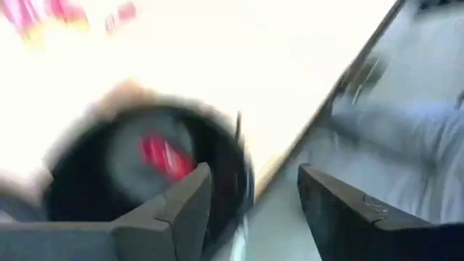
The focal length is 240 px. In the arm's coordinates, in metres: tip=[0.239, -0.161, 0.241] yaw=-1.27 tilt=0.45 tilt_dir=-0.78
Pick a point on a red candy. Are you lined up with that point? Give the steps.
Red candy: pixel (166, 156)
Where the gripper would land: (173, 124)
Offset right in the picture ≈ -0.020 m
Offset up in the picture ≈ -0.030 m
Picture right, in the arm's axes = (cos(yaw), sin(yaw)) = (cos(-1.27), sin(-1.27)) = (0.296, -0.955)
Picture up, in the arm's axes = (-sin(yaw), cos(yaw)) = (0.955, 0.296)
Move = offset right * picture right + offset up * picture up = -0.020 * (0.296, -0.955) + (-0.030) * (0.955, 0.296) = (-0.035, 0.010) m
New position = tip + move = (0.239, -0.161) + (-0.035, 0.010) = (0.204, -0.151) m
Length of the move = sqrt((-0.035)^2 + 0.010^2) = 0.036 m
Lined up (within 0.02 m)? 0.036 >= 0.02, so no
